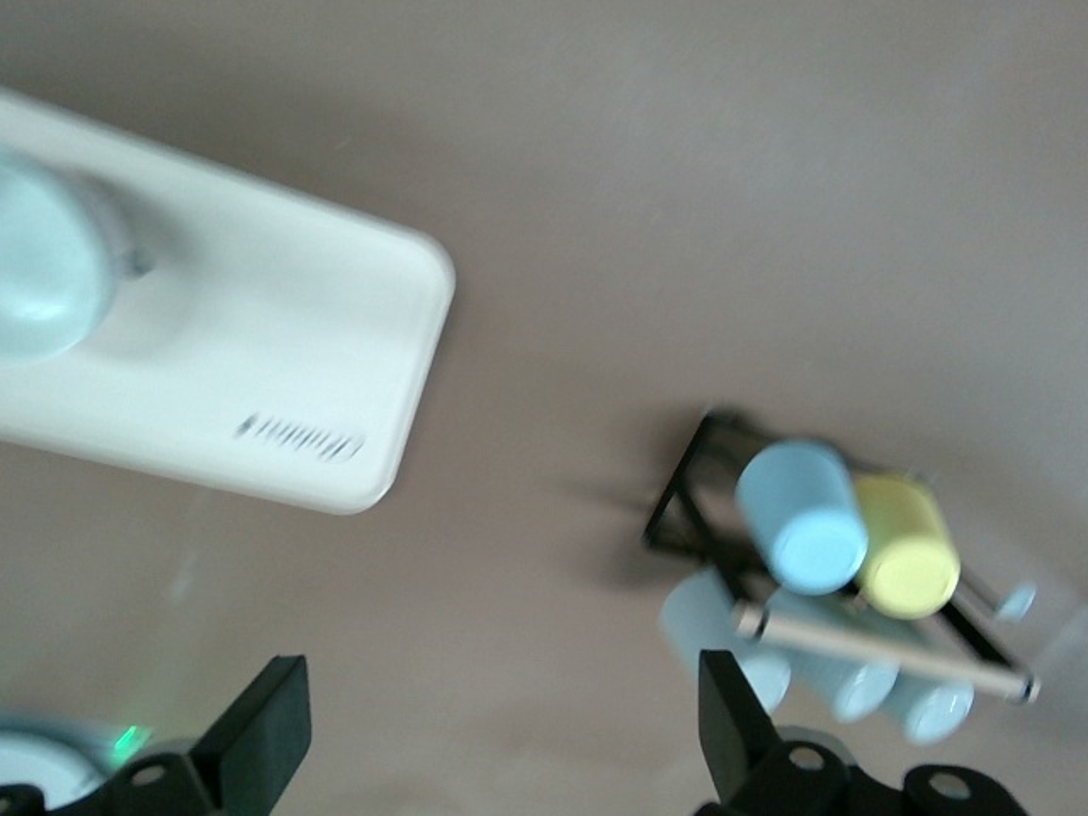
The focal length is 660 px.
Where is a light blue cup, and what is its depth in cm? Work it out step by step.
Pixel: (794, 492)
Endpoints: (772, 444), (839, 587)
Size in the image = √((839 - 772)² + (587 - 444)²) = 158 px
Actual size ≈ 9.9 cm
Depth = focal length × actual size / size in the image = 660 × 9.9 / 158 = 41.4 cm
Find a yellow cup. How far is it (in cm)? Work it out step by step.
Pixel: (908, 577)
Endpoints: (906, 477), (909, 617)
Size in the image = √((909 - 906)² + (617 - 477)²) = 140 px
Actual size ≈ 9.7 cm
Depth = focal length × actual size / size in the image = 660 × 9.7 / 140 = 45.7 cm
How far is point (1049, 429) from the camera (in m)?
0.58
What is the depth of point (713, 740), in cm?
13.8
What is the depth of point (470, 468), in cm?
52.3
